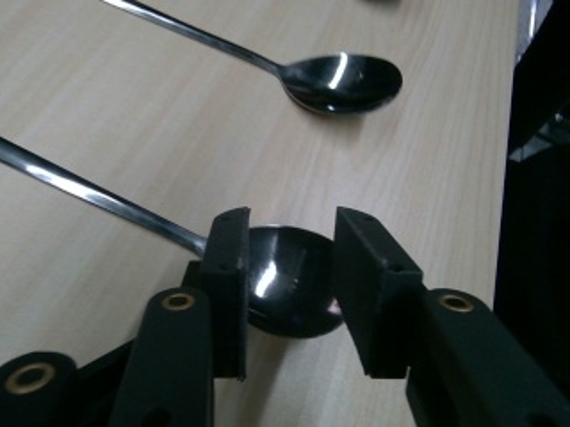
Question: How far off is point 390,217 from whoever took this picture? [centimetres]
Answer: 15.8 centimetres

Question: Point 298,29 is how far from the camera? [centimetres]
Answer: 18.9 centimetres

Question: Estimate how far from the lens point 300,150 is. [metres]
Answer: 0.160 metres

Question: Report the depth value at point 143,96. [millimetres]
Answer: 151 millimetres

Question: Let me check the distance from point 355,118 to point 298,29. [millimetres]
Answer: 56 millimetres

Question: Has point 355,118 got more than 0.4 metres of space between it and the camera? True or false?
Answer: False

